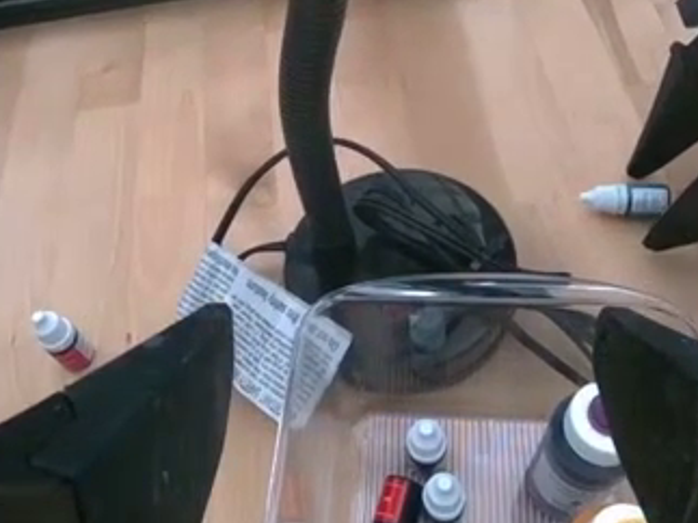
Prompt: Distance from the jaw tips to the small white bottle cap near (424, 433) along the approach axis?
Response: 171 millimeters

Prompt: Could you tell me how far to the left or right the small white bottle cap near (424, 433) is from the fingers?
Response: 25 millimeters to the right

